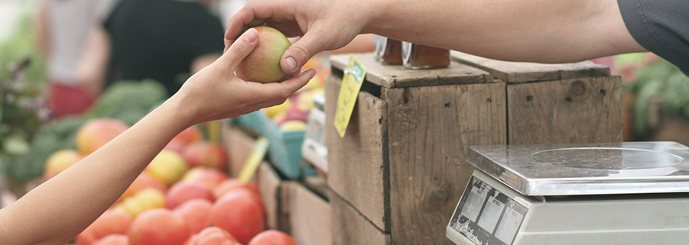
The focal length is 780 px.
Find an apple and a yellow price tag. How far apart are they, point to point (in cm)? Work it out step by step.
Apple: at (264, 57), depth ~ 104.4 cm
Yellow price tag: at (349, 94), depth ~ 117.2 cm
Difference in the image plane ~ 12.2 cm
Depth difference = 117.2 - 104.4 = 12.8 cm
Distance = sqrt(difference in the image plane**2 + depth difference**2) = sqrt(12.2**2 + 12.8**2) = 17.7 cm
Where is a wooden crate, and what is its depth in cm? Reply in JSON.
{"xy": [557, 100], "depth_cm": 111.9}
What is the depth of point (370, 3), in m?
1.054
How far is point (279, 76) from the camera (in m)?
1.067
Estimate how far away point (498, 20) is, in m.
1.070
